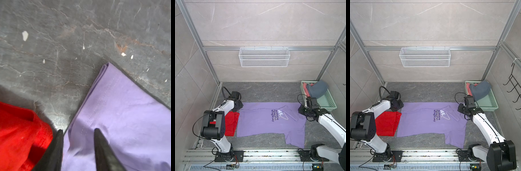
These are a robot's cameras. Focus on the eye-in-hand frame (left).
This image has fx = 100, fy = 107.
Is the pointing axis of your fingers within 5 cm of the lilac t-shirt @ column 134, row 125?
No
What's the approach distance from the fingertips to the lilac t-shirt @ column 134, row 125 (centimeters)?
4.2
